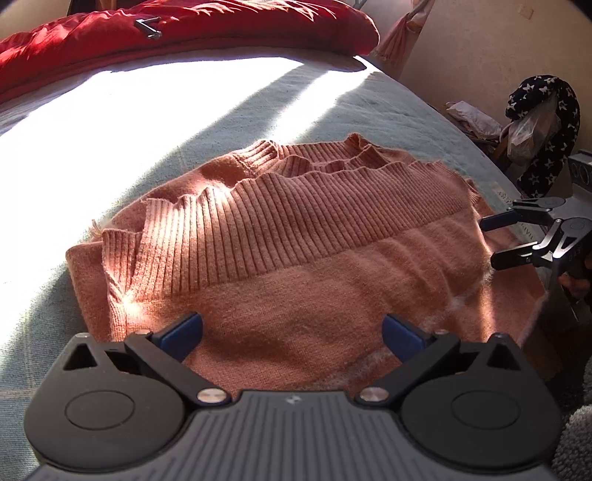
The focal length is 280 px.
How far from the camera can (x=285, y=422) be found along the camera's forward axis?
0.051 m

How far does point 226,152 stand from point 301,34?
2.105ft

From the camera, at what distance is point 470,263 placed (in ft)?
0.762

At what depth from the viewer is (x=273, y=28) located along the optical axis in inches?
22.60

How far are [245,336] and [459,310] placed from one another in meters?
0.178

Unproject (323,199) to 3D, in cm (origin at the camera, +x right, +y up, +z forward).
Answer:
(2.5, 4.3, 22.9)

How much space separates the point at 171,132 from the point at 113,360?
0.937ft

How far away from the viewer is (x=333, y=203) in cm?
22.9

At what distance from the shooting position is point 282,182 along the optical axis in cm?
22.5

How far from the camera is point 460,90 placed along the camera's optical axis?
1.266 metres

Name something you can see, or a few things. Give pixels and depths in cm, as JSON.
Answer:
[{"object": "bed", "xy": [93, 155], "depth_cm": 23.5}]

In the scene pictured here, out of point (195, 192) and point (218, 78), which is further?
point (218, 78)

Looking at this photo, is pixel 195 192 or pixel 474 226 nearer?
pixel 195 192

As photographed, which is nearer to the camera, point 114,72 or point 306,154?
point 306,154

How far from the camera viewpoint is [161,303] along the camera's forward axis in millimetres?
148

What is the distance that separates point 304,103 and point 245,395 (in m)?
0.435

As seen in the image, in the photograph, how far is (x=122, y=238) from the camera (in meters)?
0.160

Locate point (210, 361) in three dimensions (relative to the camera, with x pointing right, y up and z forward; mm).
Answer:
(-44, -59, 134)
